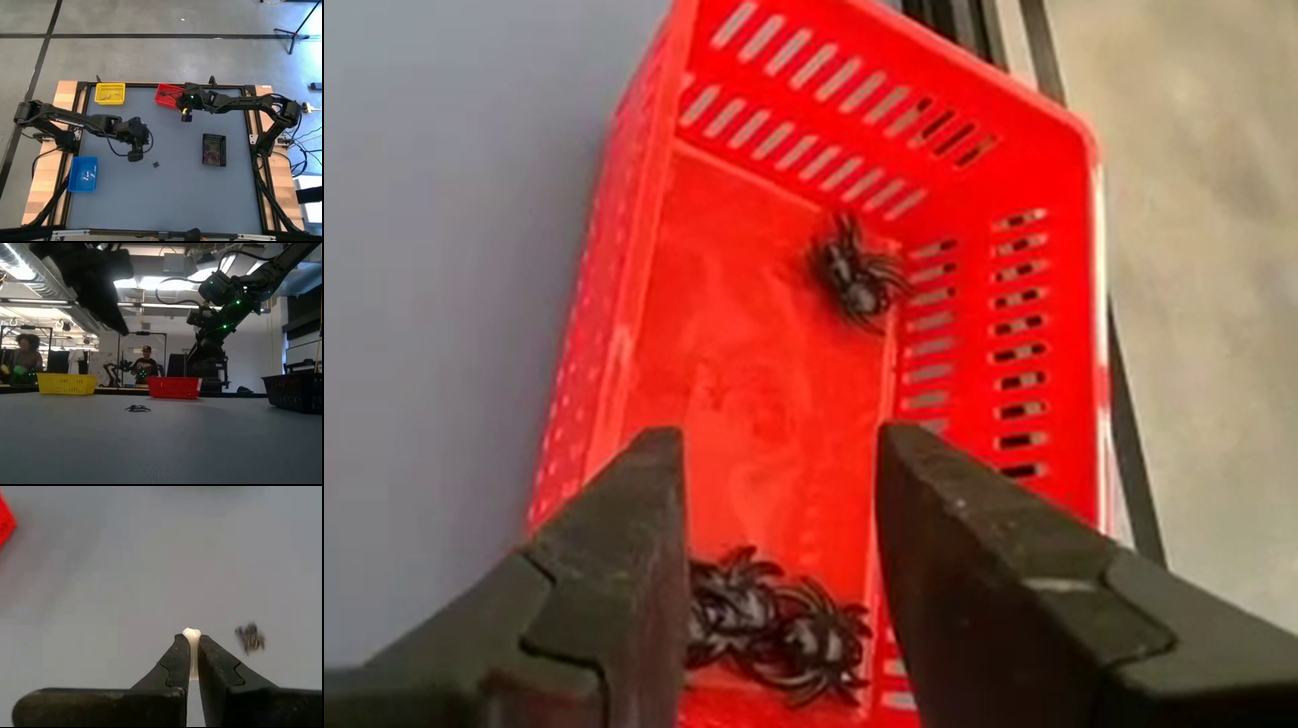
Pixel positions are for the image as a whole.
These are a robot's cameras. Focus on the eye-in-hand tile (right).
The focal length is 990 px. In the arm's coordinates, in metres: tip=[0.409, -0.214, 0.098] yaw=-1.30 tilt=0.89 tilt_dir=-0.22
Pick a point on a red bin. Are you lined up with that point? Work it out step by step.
Red bin: pixel (831, 351)
Where the gripper would land if lowered straight down: (473, 581)
Error right in the image ~ 0.086 m
Error up in the image ~ 0.062 m
Image right, in the arm's axes = (cos(yaw), sin(yaw)) = (cos(-1.30), sin(-1.30)) = (0.267, -0.964)
Image up, in the arm's axes = (-sin(yaw), cos(yaw)) = (0.964, 0.267)
Move = error right * image right + error up * image up = 0.086 * (0.267, -0.964) + 0.062 * (0.964, 0.267) = (0.083, -0.066) m
Goal = tip + move = (0.409, -0.214) + (0.083, -0.066) = (0.492, -0.280) m
Length of the move = sqrt(0.083**2 + (-0.066)**2) = 0.106 m
Lined up (within 0.02 m)? 0.106 >= 0.02, so no
